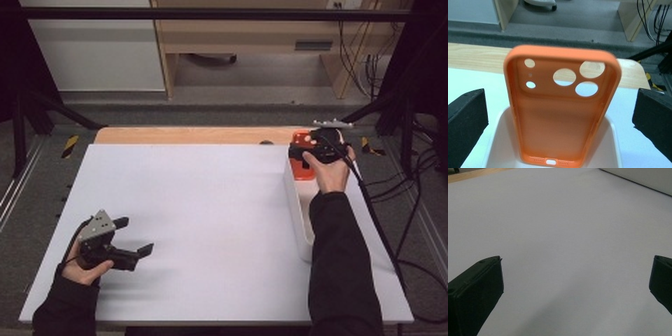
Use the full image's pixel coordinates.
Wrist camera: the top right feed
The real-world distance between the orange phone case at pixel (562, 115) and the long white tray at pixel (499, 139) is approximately 5.6 cm.
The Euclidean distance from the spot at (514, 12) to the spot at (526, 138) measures 171.0 cm.
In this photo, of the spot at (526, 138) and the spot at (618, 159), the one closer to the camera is the spot at (618, 159).
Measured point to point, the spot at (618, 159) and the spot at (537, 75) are 8.5 cm apart.
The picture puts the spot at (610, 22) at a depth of 157.6 cm.
